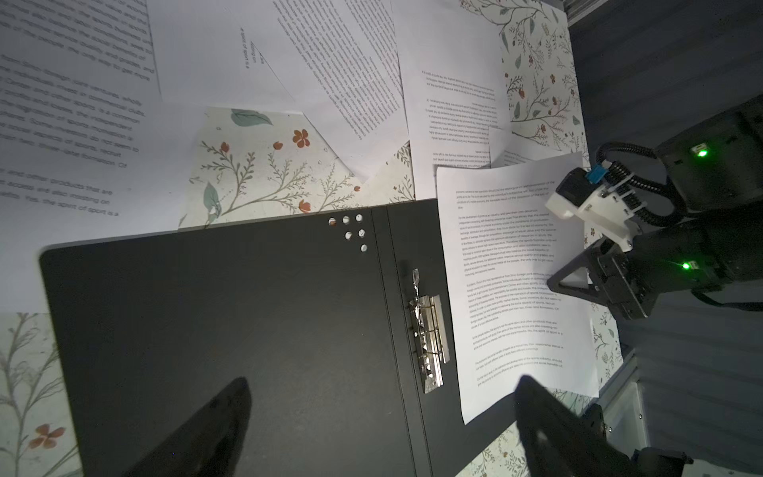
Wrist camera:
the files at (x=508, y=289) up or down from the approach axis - Down
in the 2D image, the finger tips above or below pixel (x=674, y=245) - Below
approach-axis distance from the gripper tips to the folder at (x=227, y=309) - 4.2 inches
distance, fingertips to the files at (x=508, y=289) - 13.9 inches
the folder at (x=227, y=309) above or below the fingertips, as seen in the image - Above
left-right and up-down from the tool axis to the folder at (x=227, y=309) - Left by 4.7 inches, then down by 2.1 inches
